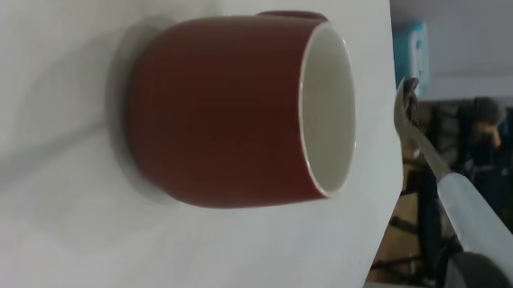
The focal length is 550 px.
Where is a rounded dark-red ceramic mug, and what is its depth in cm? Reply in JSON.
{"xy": [234, 112], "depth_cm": 22.2}
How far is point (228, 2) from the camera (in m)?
0.335
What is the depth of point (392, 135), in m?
0.770
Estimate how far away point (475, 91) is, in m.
1.416
